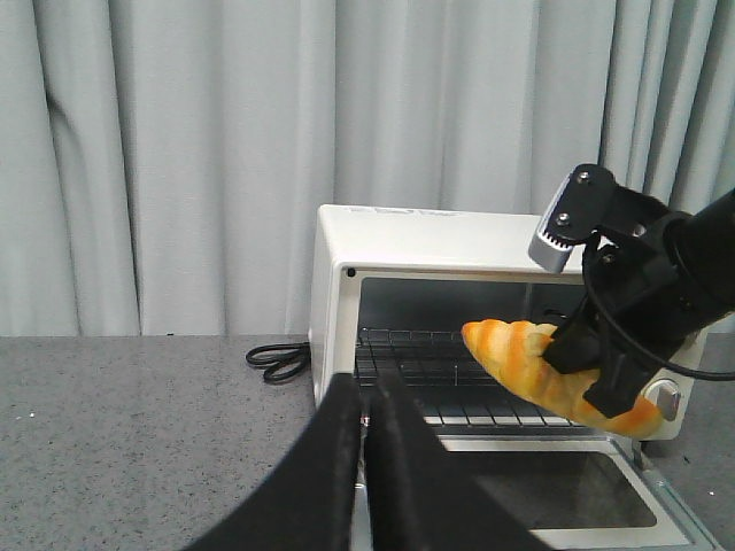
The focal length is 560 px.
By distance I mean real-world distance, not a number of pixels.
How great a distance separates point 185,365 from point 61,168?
10.81 inches

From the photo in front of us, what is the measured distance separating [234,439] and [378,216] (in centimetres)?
26.8

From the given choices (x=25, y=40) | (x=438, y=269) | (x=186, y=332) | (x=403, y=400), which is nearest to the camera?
(x=403, y=400)

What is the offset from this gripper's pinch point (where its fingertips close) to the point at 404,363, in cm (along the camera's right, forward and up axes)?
(4.1, 51.5, -9.1)

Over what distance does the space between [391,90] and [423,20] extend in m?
0.092

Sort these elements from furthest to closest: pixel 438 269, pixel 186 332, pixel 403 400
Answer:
pixel 186 332 > pixel 438 269 > pixel 403 400

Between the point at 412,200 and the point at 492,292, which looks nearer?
the point at 492,292

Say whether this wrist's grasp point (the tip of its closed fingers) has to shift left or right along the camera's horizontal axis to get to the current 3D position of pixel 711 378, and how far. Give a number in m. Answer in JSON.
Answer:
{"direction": "right", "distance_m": 0.192}

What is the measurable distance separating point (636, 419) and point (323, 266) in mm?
298

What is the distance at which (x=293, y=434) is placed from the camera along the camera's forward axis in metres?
0.567

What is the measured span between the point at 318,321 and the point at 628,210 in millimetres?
342

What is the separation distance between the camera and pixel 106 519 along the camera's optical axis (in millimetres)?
446

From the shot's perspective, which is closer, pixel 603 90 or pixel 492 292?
pixel 492 292

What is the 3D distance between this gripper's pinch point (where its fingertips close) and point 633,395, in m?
0.252

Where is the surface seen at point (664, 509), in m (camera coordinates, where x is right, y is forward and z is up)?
(0.241, 0.466, -0.209)

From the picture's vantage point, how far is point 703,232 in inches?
11.31

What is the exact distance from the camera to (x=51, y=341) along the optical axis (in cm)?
70.5

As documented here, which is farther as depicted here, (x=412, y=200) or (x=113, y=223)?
(x=412, y=200)

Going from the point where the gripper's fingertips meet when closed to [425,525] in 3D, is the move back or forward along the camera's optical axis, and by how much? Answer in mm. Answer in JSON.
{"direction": "back", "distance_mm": 52}

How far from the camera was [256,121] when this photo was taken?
703 mm

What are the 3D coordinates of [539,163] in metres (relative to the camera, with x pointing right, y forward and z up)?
(0.244, 0.811, 0.127)

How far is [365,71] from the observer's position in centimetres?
72.3

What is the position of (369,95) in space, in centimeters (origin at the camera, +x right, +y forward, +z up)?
(0.1, 73.2, 20.2)

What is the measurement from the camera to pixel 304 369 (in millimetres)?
690

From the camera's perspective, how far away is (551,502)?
1.638 ft

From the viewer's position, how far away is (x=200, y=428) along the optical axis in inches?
22.22

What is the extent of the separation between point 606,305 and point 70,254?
627 millimetres
